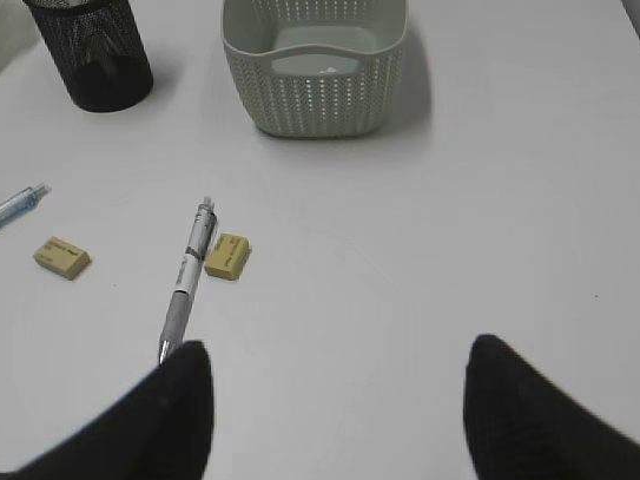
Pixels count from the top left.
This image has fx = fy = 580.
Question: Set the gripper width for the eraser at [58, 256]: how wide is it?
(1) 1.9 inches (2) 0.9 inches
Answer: (2)

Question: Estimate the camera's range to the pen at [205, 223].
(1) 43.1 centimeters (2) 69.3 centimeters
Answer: (1)

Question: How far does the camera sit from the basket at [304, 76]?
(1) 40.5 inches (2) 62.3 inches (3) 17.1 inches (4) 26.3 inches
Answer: (3)

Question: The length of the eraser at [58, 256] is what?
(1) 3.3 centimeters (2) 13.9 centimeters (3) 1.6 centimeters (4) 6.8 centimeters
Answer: (1)

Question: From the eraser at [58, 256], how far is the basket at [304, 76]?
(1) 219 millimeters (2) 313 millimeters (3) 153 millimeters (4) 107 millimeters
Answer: (1)

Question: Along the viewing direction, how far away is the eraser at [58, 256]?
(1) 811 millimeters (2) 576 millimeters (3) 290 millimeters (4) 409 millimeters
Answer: (4)

